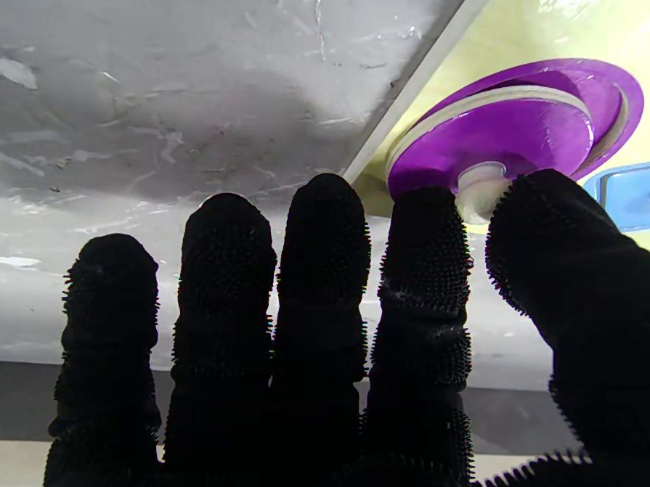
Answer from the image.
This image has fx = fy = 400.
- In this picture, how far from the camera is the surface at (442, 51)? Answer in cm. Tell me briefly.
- The surface at (442, 51) sits 7.2 centimeters from the camera.
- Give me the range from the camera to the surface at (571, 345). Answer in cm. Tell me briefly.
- Relative to the camera, the surface at (571, 345) sits at a depth of 6.2 centimeters.
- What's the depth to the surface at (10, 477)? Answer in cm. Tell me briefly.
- The camera sees the surface at (10, 477) at a depth of 27.3 centimeters.
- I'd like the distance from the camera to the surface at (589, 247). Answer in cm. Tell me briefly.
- In camera coordinates, the surface at (589, 247) has a depth of 6.9 centimeters.
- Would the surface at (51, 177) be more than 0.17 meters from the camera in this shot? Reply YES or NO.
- NO
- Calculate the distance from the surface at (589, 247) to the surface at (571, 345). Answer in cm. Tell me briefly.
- Taking depth into account, the surface at (589, 247) and the surface at (571, 345) are 1.7 centimeters apart.
